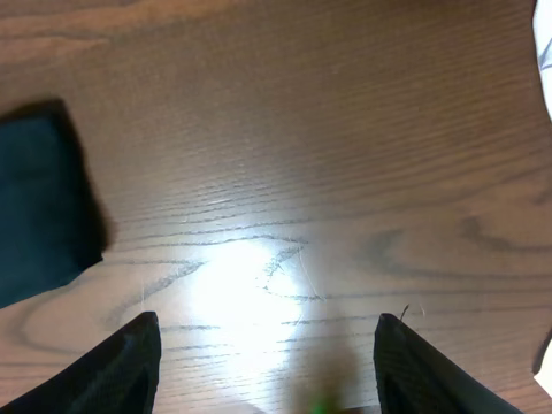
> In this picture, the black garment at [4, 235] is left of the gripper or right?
left
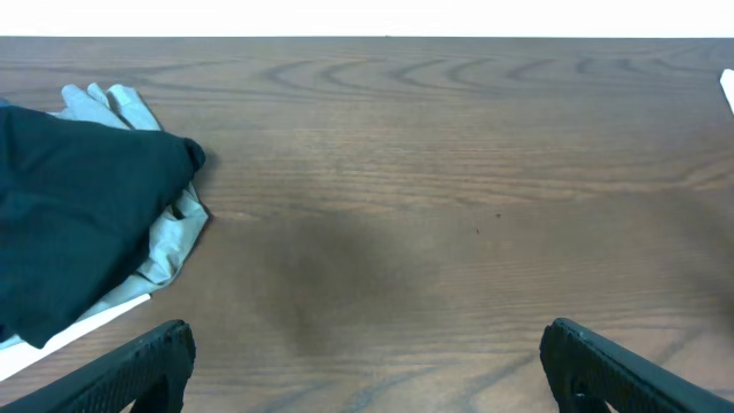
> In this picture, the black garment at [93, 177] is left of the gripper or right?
left
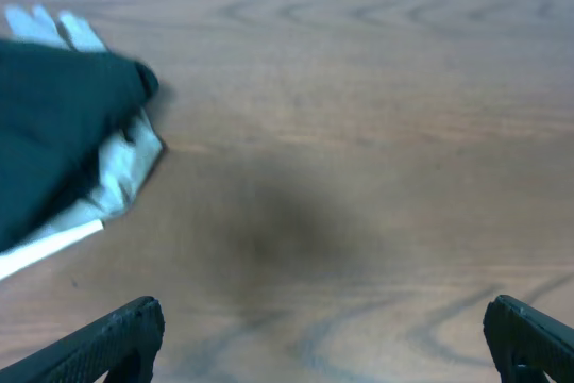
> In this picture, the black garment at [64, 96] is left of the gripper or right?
left
